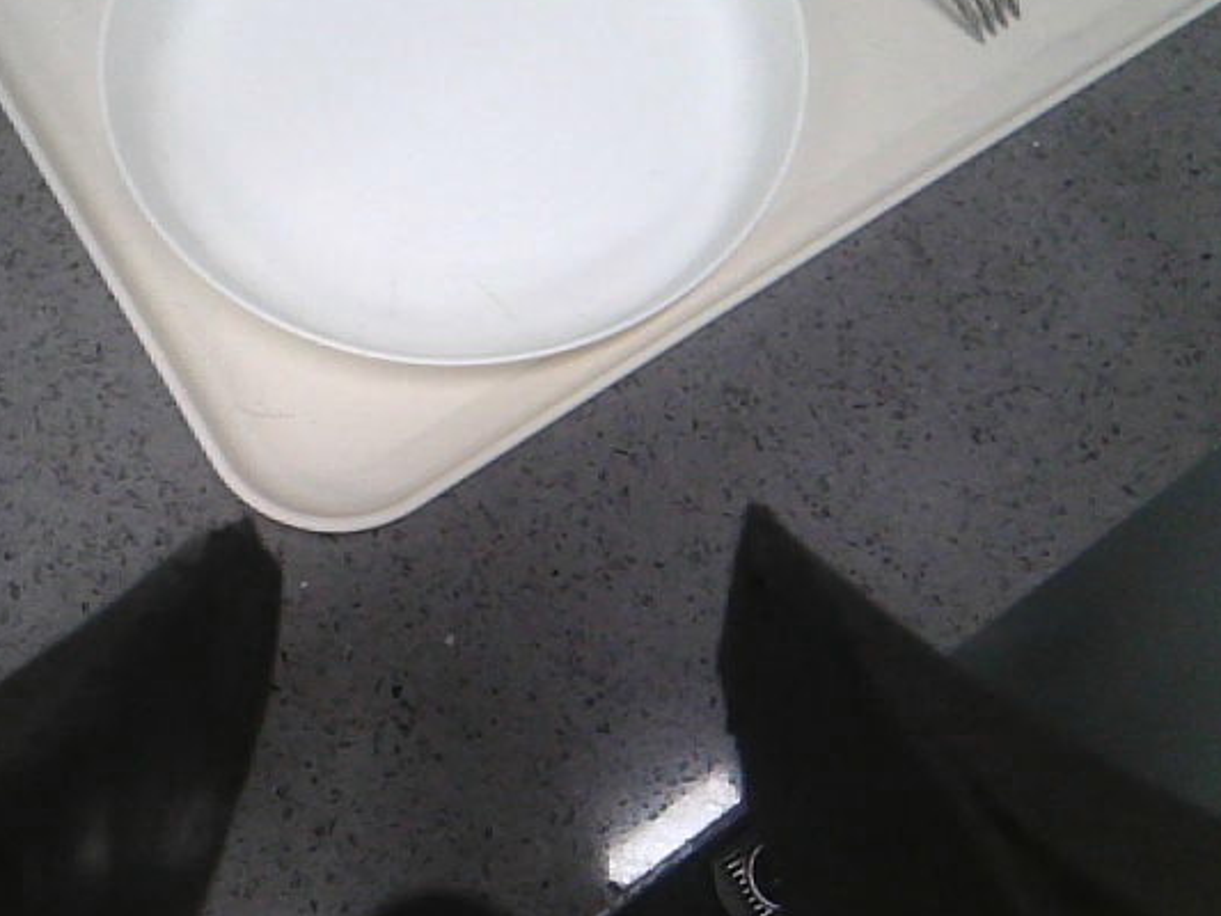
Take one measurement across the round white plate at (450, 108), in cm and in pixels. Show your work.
True size ≈ 18.1 cm
Edges: (106, 109), (800, 109)
Size in pixels = 800 - 106 = 694 px
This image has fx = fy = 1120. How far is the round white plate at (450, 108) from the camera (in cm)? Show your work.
Distance from the camera = focal length · true size / size in pixels = 1120 · 18.1 / 694 = 29.2 cm
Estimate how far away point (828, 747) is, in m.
0.093
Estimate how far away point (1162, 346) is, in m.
0.290
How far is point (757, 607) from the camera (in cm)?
11.0
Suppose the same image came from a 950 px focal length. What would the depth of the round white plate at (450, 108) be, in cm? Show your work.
Distance from the camera = focal length · true size / size in pixels = 950 · 18.1 / 694 = 24.8 cm
